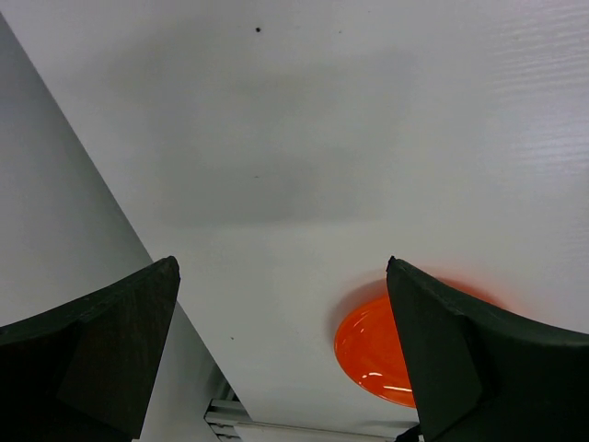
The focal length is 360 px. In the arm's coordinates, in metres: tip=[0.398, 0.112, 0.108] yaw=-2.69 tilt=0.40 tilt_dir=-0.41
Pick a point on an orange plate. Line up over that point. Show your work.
Orange plate: pixel (366, 344)
Spot straight below the gripper: (326, 170)
Gap right in the picture ≈ 0.040 m
Gap up in the picture ≈ -0.157 m
Picture right, in the arm's axes = (cos(yaw), sin(yaw)) = (cos(-2.69), sin(-2.69)) = (-0.900, -0.436)
Picture up, in the arm's axes = (-sin(yaw), cos(yaw)) = (0.436, -0.900)
Move = gap right × picture right + gap up × picture up = 0.040 × (-0.900, -0.436) + (-0.157) × (0.436, -0.900) = (-0.104, 0.124) m
Target = tip + move = (0.398, 0.112) + (-0.104, 0.124) = (0.294, 0.236) m
Distance to move = √((-0.104)² + 0.124²) = 0.162 m
Lined up to begin with (within 0.02 m)? 0.162 ≥ 0.02, so no
